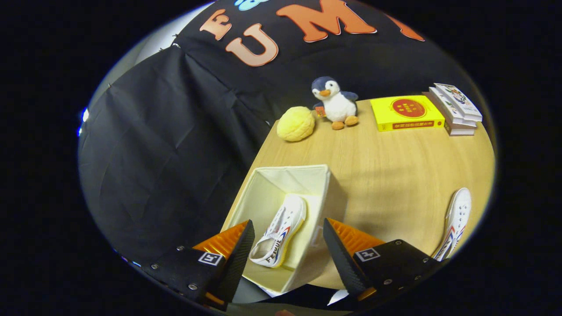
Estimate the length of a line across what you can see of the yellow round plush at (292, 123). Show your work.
Actual size: about 14.3 cm
Edge pixels: (278, 123), (314, 123)
Size in pixels = 314 - 278 = 36 px
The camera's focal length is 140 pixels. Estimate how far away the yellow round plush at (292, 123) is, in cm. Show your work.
Depth = focal length * actual size / size in pixels = 140 * 14.3 / 36 = 55.6 cm
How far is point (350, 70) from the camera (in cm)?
47.9
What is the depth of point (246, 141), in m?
1.01
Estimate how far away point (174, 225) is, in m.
0.60
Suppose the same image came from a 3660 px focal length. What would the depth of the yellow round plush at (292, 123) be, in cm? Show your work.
Depth = focal length * actual size / size in pixels = 3660 * 14.3 / 36 = 1453.8 cm
